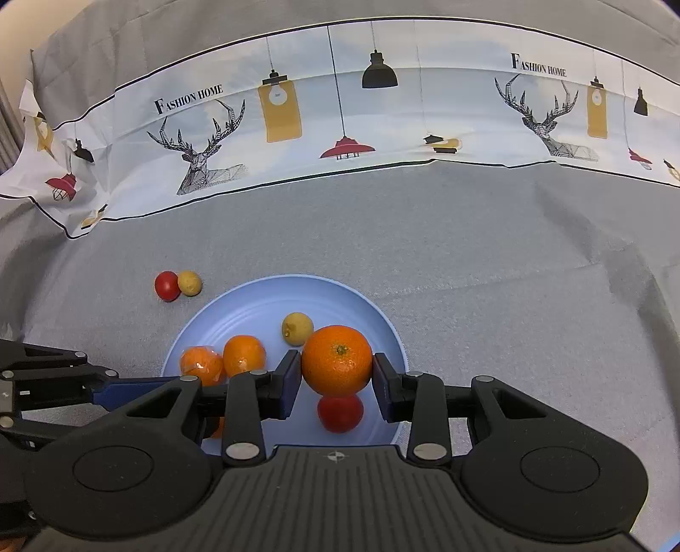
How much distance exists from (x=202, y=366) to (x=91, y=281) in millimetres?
281

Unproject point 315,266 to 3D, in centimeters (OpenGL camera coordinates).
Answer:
(-2.2, 1.9, -31.5)

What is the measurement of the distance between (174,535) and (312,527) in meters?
0.021

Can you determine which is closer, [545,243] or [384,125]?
[545,243]

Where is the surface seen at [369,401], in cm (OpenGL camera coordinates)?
(2.3, -8.5, -22.0)

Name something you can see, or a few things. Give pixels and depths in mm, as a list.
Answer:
- red tomato (340, 413): 200 mm
- light blue plate (374, 319): 246 mm
- white printed cloth (340, 119): 472 mm
- big orange (337, 360): 135 mm
- yellow fruit (189, 283): 308 mm

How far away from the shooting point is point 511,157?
399 millimetres

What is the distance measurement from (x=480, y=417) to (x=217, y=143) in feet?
1.839

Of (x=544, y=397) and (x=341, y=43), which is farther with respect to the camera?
(x=341, y=43)

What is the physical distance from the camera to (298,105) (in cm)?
45.8

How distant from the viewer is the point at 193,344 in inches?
10.12

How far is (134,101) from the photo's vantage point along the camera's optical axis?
1.340 ft

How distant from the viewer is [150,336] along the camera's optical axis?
29.0 centimetres

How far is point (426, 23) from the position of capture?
0.355 metres

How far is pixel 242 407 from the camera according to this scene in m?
0.077

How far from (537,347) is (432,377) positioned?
0.192 metres

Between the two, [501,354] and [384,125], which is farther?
[384,125]

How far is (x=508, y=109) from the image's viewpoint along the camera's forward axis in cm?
43.4
